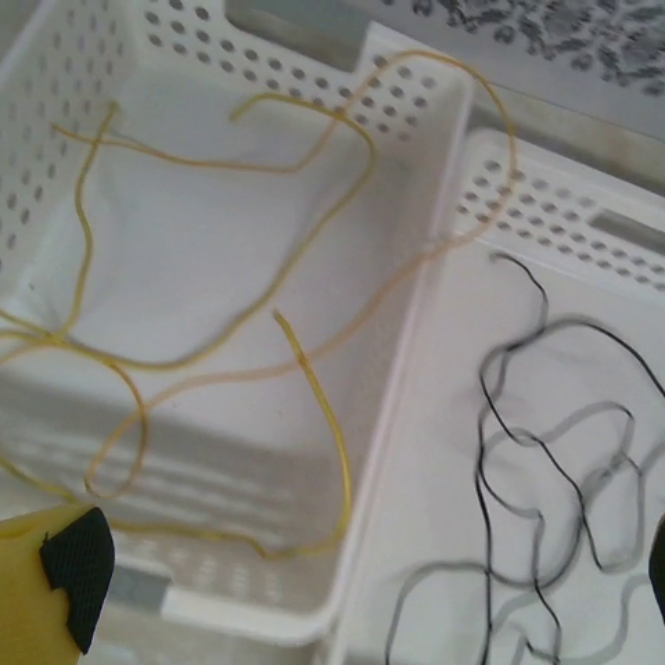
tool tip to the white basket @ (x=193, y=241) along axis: 242 millimetres
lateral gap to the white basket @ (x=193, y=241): left 110 millimetres
